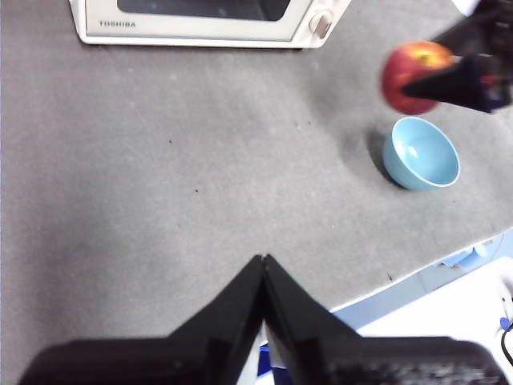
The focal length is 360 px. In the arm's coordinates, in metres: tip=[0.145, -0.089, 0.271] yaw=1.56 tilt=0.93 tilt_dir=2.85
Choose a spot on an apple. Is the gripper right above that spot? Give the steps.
Apple: at (414, 59)
Where the gripper would land: (165, 360)
Error right in the image ~ 0.186 m
Error up in the image ~ 0.261 m
Image right, in the arm's axes = (cos(yaw), sin(yaw)) = (cos(1.56), sin(1.56)) = (0.011, 1.000)
Image up, in the arm's axes = (-sin(yaw), cos(yaw)) = (-1.000, 0.011)
Move = error right * image right + error up * image up = 0.186 * (0.011, 1.000) + 0.261 * (-1.000, 0.011) = (-0.259, 0.189) m
New position = tip + move = (0.145, -0.089) + (-0.259, 0.189) = (-0.114, 0.100) m
Distance to move = sqrt((-0.259)**2 + 0.189**2) = 0.321 m
Lined up (within 0.02 m)? 0.321 >= 0.02, so no
